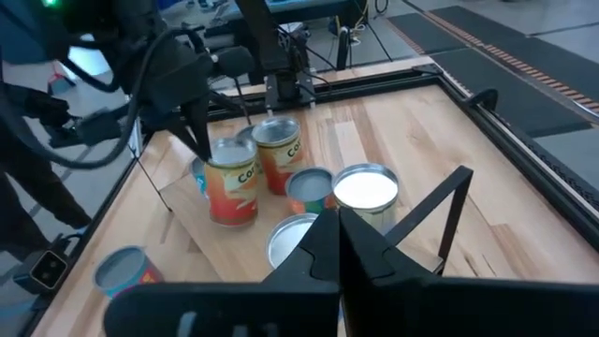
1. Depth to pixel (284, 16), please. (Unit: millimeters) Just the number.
1100
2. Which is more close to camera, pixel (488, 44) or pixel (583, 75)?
pixel (583, 75)
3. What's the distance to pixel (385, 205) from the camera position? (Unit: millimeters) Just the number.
290
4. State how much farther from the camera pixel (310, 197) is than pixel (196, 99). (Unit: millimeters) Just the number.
63
